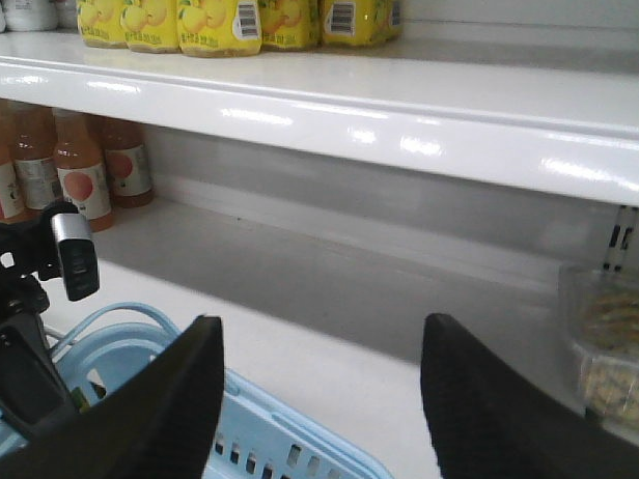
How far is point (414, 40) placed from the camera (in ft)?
1.804

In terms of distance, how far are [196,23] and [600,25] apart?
15.22 inches

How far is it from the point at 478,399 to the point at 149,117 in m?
0.319

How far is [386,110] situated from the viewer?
0.891 feet

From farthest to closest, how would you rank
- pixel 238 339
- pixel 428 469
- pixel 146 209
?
pixel 146 209, pixel 238 339, pixel 428 469

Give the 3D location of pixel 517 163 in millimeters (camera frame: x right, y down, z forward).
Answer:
(94, -36, 242)

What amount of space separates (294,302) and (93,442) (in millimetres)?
571

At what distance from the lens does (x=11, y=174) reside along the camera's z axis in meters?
0.800

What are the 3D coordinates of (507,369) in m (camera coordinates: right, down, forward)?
(0.034, 0.023, 0.092)

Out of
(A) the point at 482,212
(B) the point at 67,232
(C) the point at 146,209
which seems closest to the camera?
(B) the point at 67,232

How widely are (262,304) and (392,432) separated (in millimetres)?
241

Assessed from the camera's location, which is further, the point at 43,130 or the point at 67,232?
the point at 43,130

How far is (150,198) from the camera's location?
3.010 ft

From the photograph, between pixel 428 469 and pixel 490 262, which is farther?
pixel 490 262

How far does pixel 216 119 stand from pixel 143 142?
0.621 metres

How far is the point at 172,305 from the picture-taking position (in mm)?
635

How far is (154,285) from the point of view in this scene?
2.214 feet

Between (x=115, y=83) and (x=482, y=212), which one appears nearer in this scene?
(x=115, y=83)

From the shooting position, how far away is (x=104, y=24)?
0.462 meters

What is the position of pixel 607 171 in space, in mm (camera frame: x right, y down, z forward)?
(127, -30, 225)

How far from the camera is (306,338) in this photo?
57.3cm

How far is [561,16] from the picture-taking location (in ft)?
1.669

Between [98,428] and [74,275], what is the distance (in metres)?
0.327
